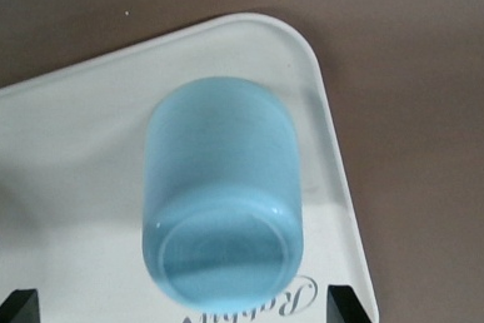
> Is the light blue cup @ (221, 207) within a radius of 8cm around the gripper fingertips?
Yes
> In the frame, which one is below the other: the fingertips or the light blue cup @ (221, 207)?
The fingertips
